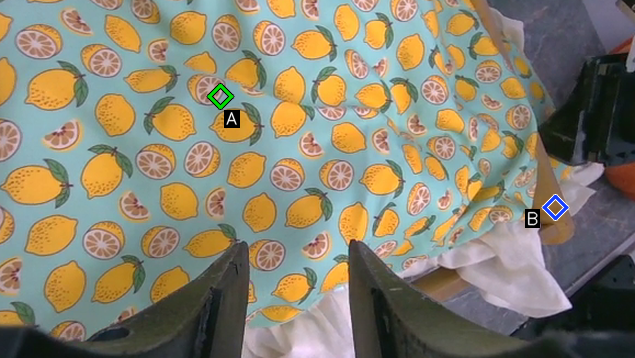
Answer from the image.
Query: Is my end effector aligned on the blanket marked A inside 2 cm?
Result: no
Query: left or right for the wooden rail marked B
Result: right
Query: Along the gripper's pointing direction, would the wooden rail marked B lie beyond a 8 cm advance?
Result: yes
